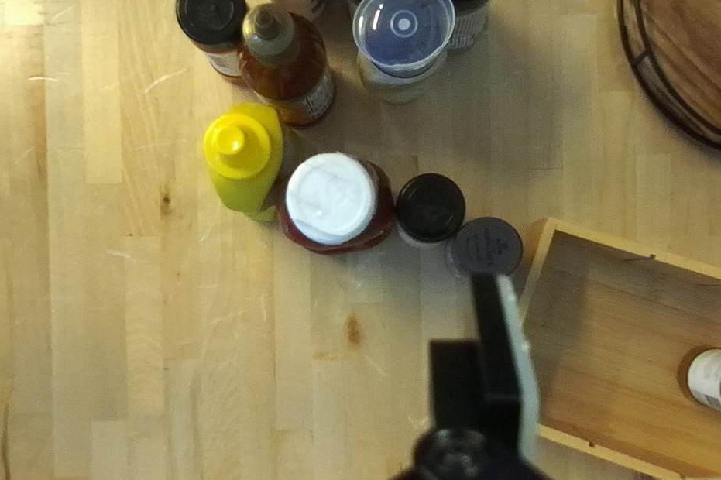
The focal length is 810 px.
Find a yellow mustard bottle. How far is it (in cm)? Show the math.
Position in the image: (245, 133)
Edge pixels: (205, 155), (280, 164)
Size in the image = √((280 − 205)² + (164 − 155)²) = 76 px
Real size ≈ 4.4 cm
Distance from the camera = focal length × real size ÷ size in the image = 810 × 4.4 ÷ 76 = 46.9 cm
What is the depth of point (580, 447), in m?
0.55
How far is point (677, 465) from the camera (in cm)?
62.4
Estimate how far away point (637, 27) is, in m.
0.61
